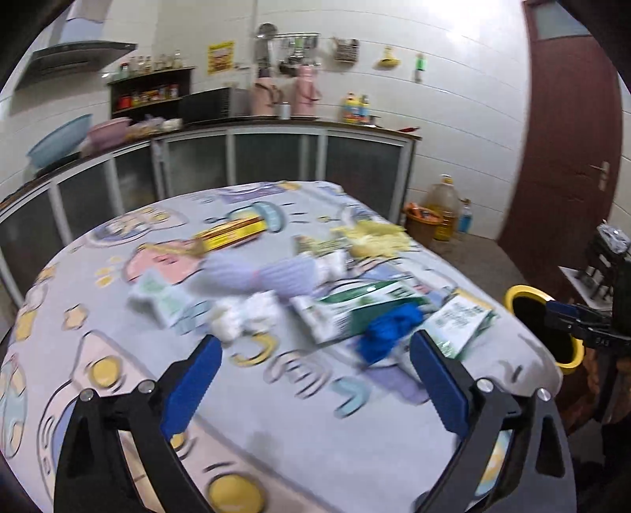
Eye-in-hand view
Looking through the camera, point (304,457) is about 15 cm away.
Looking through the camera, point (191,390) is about 8 cm away.
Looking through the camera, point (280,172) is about 136 cm away.
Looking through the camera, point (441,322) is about 24 cm away.
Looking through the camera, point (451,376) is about 7 cm away.
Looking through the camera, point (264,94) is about 135 cm away.
